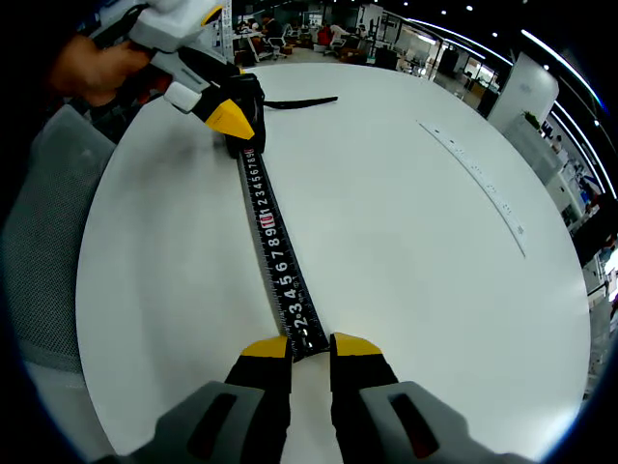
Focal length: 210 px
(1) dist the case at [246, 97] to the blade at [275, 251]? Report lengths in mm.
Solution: ~152 mm
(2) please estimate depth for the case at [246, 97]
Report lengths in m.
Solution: ~0.156 m
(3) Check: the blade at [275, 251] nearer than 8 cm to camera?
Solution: no
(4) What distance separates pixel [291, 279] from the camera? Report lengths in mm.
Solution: ~131 mm
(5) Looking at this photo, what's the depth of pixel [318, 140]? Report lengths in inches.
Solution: ~9.0 in
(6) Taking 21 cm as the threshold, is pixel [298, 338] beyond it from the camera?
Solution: no
